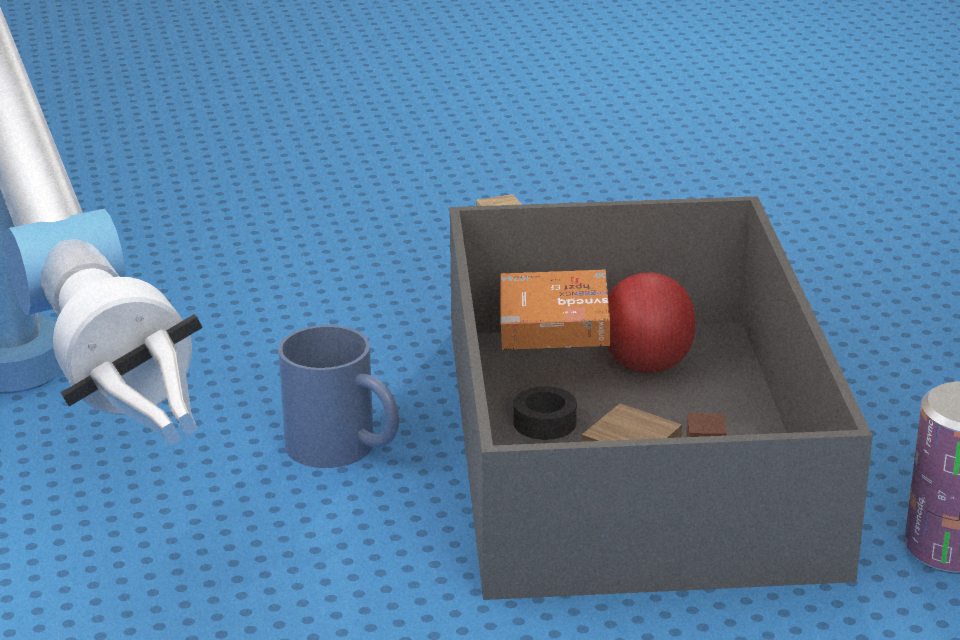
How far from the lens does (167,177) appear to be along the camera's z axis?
1908mm

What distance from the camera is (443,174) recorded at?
191.1 cm

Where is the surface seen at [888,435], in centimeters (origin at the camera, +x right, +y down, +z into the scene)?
(32.0, 9.1, 146.7)

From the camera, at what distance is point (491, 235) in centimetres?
156.6

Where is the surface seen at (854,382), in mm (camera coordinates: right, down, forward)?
(308, 51, 1539)

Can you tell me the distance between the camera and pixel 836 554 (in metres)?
1.29

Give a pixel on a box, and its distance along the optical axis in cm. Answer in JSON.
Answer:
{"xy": [554, 309], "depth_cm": 148.3}

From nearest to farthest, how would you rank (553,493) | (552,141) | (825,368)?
(553,493) < (825,368) < (552,141)

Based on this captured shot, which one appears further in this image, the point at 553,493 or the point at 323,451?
the point at 323,451

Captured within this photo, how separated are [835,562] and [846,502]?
0.163ft

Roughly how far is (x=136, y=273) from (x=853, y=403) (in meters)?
0.73

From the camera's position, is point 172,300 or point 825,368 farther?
point 172,300

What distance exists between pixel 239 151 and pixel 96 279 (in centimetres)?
73.3

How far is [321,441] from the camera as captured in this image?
1419 millimetres

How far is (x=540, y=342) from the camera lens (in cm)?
148.4

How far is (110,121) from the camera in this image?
6.694 ft

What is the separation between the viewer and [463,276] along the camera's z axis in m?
1.45

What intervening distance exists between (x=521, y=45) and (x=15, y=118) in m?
0.99
